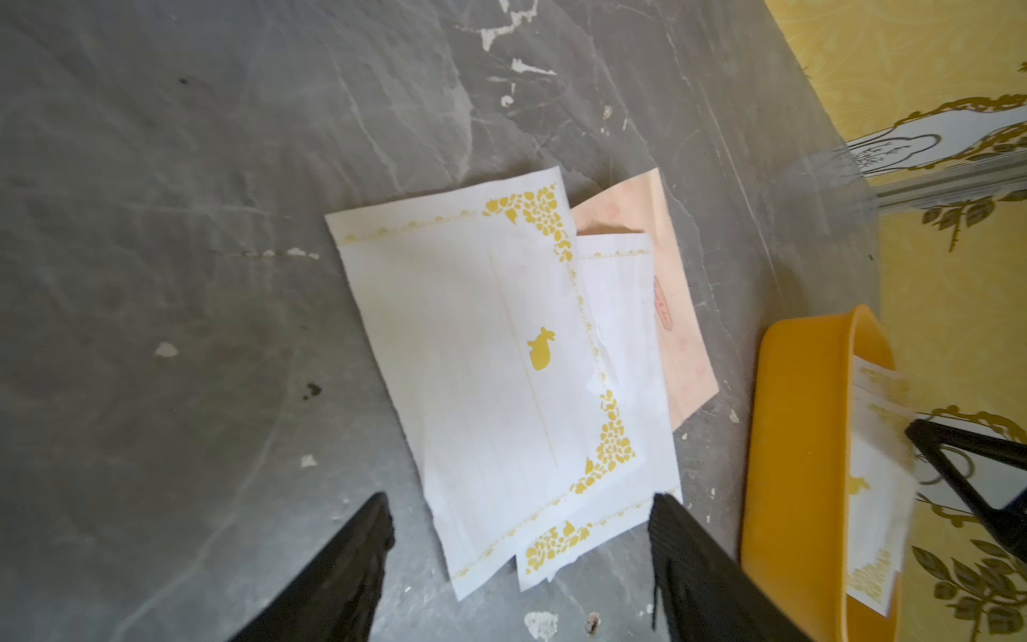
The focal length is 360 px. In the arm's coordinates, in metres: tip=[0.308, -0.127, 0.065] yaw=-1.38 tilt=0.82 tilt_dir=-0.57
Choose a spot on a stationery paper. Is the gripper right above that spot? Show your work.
Stationery paper: at (461, 264)
Spot straight below the gripper: (435, 462)
Gap right in the image ≈ 0.010 m
Gap up in the image ≈ 0.072 m
Image right, in the arm's axes = (cos(yaw), sin(yaw)) = (cos(-1.38), sin(-1.38)) = (0.190, -0.982)
Image up, in the arm's axes = (-sin(yaw), cos(yaw)) = (0.982, 0.190)
Move = gap right × image right + gap up × image up = 0.010 × (0.190, -0.982) + 0.072 × (0.982, 0.190) = (0.073, 0.004) m
Target = tip + move = (0.308, -0.127) + (0.073, 0.004) = (0.381, -0.123) m
Distance to move = √(0.073² + 0.004²) = 0.073 m
Lined up (within 0.02 m)? 0.073 ≥ 0.02, so no
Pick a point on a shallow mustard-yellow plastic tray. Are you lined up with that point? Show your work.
Shallow mustard-yellow plastic tray: at (797, 498)
Spot straight below the gripper: (435, 462)
Gap right in the image ≈ 0.246 m
Gap up in the image ≈ -0.058 m
Image right, in the arm's axes = (cos(yaw), sin(yaw)) = (cos(-1.38), sin(-1.38)) = (0.190, -0.982)
Image up, in the arm's axes = (-sin(yaw), cos(yaw)) = (0.982, 0.190)
Move = gap right × image right + gap up × image up = 0.246 × (0.190, -0.982) + (-0.058) × (0.982, 0.190) = (-0.010, -0.253) m
Target = tip + move = (0.308, -0.127) + (-0.010, -0.253) = (0.298, -0.380) m
Distance to move = √((-0.010)² + (-0.253)²) = 0.253 m
Lined up (within 0.02 m)? 0.253 ≥ 0.02, so no
